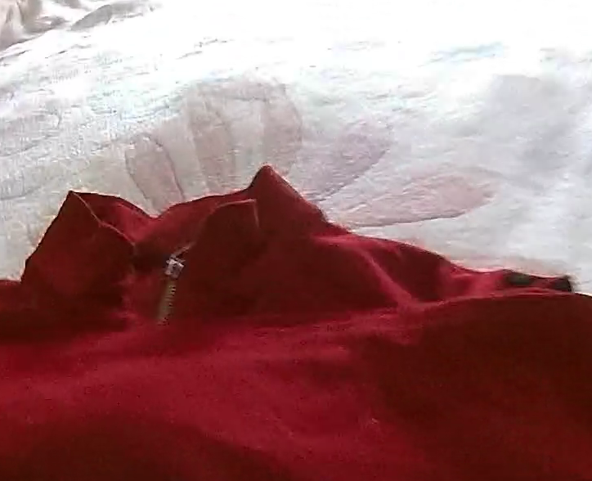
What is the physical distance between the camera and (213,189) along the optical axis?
38.4 cm

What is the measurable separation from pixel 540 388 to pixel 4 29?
46.19 inches

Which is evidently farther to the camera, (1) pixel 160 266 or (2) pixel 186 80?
(2) pixel 186 80

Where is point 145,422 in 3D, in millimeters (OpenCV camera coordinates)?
(-52, 62, 197)

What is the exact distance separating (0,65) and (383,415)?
86.2 centimetres

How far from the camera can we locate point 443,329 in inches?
8.83

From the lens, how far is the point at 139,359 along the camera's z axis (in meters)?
0.248

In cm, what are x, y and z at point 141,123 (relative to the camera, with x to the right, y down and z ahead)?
(-12.9, -10.3, 49.5)

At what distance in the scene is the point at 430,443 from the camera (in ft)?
0.635

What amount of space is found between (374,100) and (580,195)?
0.197 m

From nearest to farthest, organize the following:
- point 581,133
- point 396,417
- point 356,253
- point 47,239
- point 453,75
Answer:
point 396,417 → point 356,253 → point 47,239 → point 581,133 → point 453,75

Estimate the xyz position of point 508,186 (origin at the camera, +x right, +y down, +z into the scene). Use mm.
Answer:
(131, -37, 360)

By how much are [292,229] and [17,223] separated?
0.705 ft

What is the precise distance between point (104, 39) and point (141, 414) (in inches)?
29.19

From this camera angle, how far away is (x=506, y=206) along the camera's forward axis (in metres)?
0.341

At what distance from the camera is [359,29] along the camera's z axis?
0.696 metres

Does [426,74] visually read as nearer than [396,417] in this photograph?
No

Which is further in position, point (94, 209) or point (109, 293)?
point (94, 209)

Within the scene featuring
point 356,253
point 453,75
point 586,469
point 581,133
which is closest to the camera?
point 586,469

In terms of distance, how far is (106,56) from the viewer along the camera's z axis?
0.722m

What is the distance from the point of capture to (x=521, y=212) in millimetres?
335

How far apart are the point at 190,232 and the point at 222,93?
21.6 cm

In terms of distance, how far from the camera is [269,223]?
302mm
